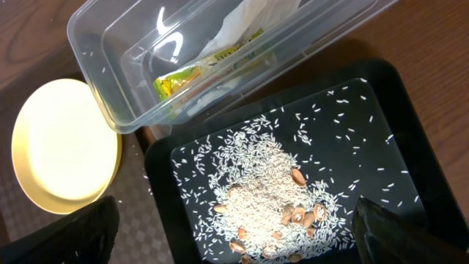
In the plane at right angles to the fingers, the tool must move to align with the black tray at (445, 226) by 19.1 cm right and 9.5 cm down.
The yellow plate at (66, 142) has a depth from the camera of 34.5 cm.
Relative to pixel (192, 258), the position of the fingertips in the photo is higher.
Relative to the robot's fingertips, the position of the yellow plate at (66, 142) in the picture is higher.
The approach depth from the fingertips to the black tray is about 8.7 cm.
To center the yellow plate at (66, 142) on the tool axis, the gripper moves 24.4 cm left and 8.8 cm down.
